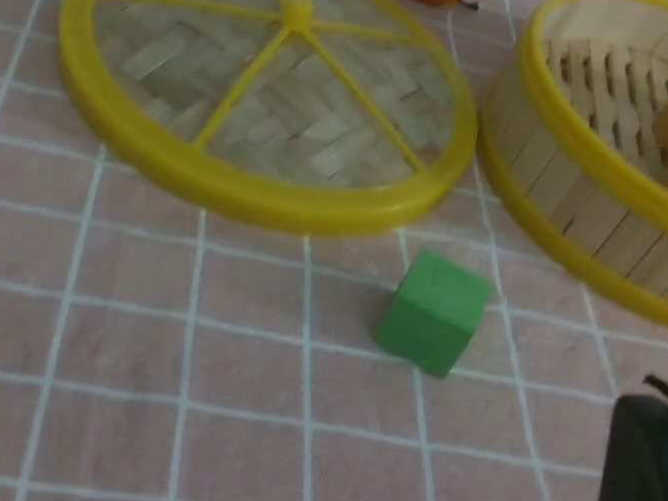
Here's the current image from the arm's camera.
<question>Pixel (191, 486) — depth? Answer in centimetres.</question>
<answer>31.7 centimetres</answer>
<question>Say the depth of pixel (238, 200). Answer in centimetres.</question>
<answer>40.2 centimetres</answer>
<question>Estimate the distance from the camera to the woven bamboo lid located at (269, 81). Answer in centimetres.</question>
<answer>43.7 centimetres</answer>
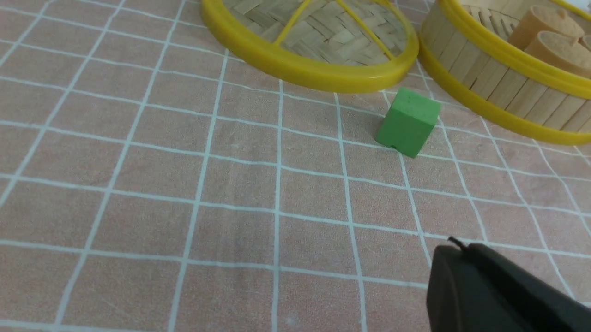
<question>The green cube located at (408, 122) — depth? Answer in centimetres.</question>
<answer>31.2 centimetres</answer>
<question>Say the depth of pixel (521, 57). Answer in centimetres.</question>
<answer>35.4 centimetres</answer>
<question>Estimate the distance from the camera to pixel (493, 183). Answer in centimetres.</question>
<answer>33.4 centimetres</answer>
